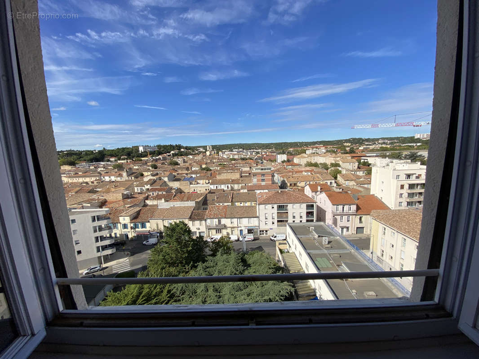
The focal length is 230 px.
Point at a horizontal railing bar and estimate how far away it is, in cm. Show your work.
Pixel: (254, 278)
Edges: (59, 283), (438, 272)
Size in pixels = √((438 − 59)² + (283 − 272)²) = 379 px
True size ≈ 115.0 cm
Distance from the camera = focal length × true size / size in pixels = 230 × 115.0 / 379 = 69.8 cm
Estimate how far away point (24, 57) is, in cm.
72.7
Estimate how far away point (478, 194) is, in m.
0.671
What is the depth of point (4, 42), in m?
0.676
